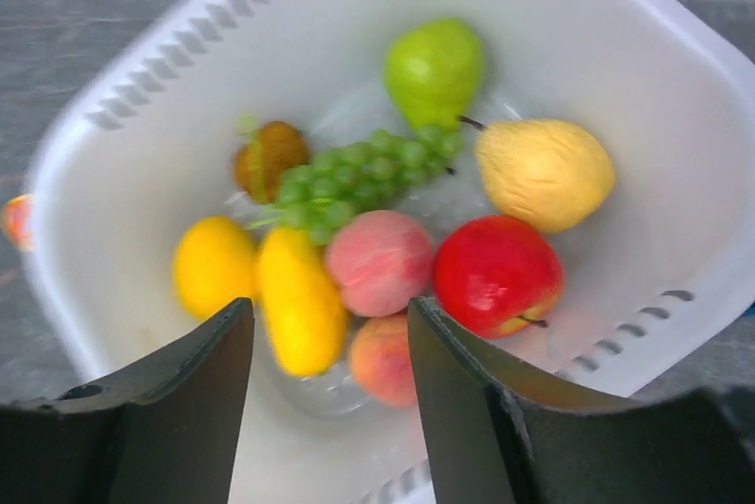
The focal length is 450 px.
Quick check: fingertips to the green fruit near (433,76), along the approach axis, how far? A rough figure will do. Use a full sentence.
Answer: The green fruit near (433,76) lies ahead of the gripper tips, along the gripper axis, by 21 centimeters.
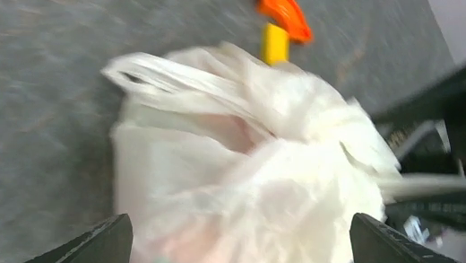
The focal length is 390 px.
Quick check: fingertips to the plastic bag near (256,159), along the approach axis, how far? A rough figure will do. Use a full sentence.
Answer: The plastic bag near (256,159) lies ahead of the gripper tips, along the gripper axis, by 8 centimeters.
